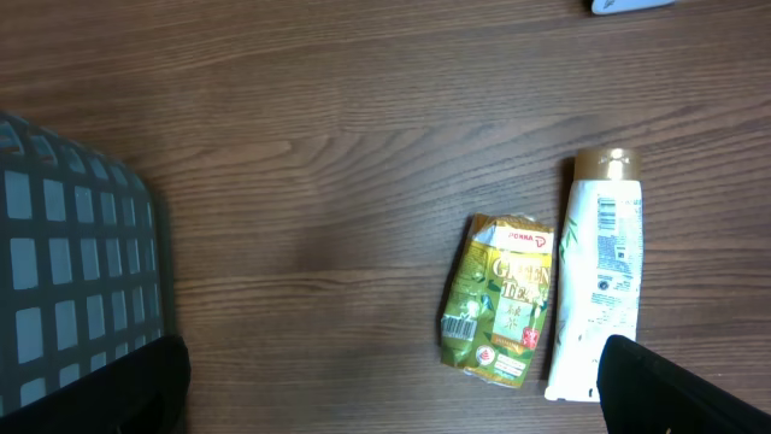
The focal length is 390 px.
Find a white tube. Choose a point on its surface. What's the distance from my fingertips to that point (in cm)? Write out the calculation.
Where the fingertips would meet: at (383, 357), depth: about 9.5 cm
White tube: at (600, 245), depth: about 30.5 cm
Forward = object depth - fingertip depth = 30.5 - 9.5 = 21.0 cm
Right of the fingertips: about 16.8 cm
Down from the fingertips: about -1.3 cm
Distance = sqrt(forward^2 + right^2 + down^2) = sqrt(21.0^2 + 16.8^2 + (-1.3)^2) = 26.9 cm
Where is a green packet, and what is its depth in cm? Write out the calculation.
Pixel: (494, 318)
Edges: (475, 376), (524, 218)
Size in pixels = sqrt((524 - 475)^2 + (376 - 218)^2) = 165 px
True size: about 12.8 cm
Depth = focal length * true size / size in pixels = 390 * 12.8 / 165 = 30.3 cm
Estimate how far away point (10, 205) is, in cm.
19.3
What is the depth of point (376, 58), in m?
0.366
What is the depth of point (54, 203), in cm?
22.2
